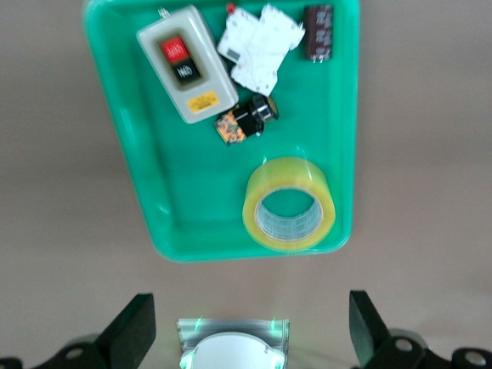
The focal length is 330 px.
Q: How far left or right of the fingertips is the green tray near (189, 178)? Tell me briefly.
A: 99mm left, roughly.
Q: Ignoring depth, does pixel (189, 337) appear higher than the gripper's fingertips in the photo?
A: No.
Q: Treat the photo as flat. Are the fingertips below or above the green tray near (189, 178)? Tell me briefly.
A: The fingertips appear below the green tray near (189, 178) in the photo.
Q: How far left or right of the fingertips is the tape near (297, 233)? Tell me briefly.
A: Roughly 40mm right for the tape.
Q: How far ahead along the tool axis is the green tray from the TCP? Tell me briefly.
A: Approximately 264mm.
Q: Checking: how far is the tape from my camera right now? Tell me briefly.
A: 425mm, roughly.
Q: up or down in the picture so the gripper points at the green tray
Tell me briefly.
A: That's a move up.
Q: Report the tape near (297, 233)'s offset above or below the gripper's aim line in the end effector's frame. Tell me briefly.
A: Move 37mm down.
